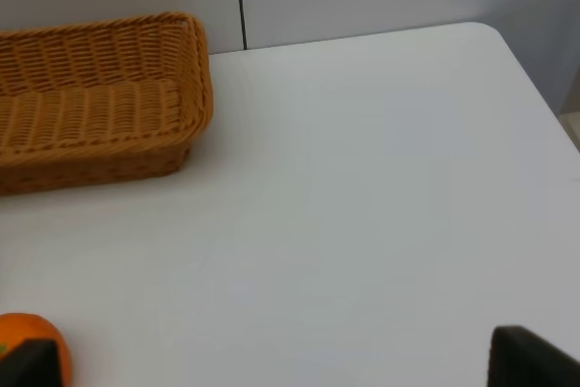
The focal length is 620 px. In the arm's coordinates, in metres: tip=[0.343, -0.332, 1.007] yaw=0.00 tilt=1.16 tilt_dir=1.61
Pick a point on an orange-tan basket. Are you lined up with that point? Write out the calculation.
Orange-tan basket: pixel (73, 158)
Going straight down, the gripper lands: below the picture
Gap right in the picture ≈ -0.153 m
Gap up in the picture ≈ 0.302 m
Picture right, in the arm's axes = (cos(yaw), sin(yaw)) = (cos(0.00), sin(0.00)) = (1.000, 0.000)
Picture up, in the arm's axes = (-sin(yaw), cos(yaw)) = (0.000, 1.000)
Move = gap right × picture right + gap up × picture up = -0.153 × (1.000, 0.000) + 0.302 × (0.000, 1.000) = (-0.153, 0.302) m
Goal = tip + move = (0.343, -0.332) + (-0.153, 0.302) = (0.190, -0.030) m
Distance to move = √((-0.153)² + 0.302²) = 0.339 m
Lined up (within 0.02 m)? 0.339 ≥ 0.02, so no
